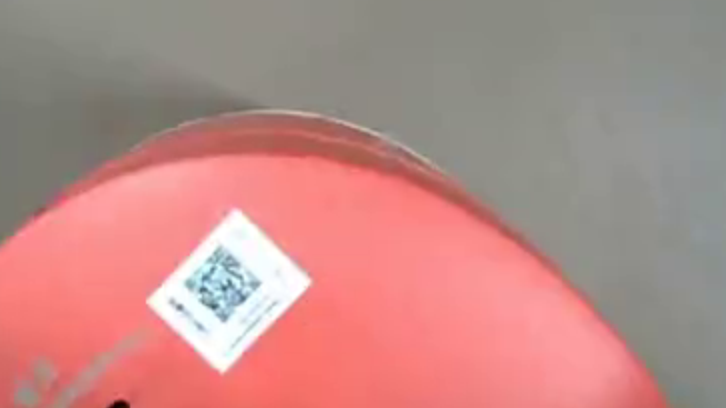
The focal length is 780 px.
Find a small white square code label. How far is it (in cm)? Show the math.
Pixel: (229, 287)
Endpoints: (185, 338), (274, 244)
Apparent size = √((274 - 185)² + (338 - 244)²) = 129 px
True size ≈ 2.5 cm
Distance from the camera = focal length · true size / apparent size = 780 · 2.5 / 129 = 15.1 cm
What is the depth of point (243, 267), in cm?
14.5
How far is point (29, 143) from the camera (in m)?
0.32
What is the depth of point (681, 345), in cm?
35.1
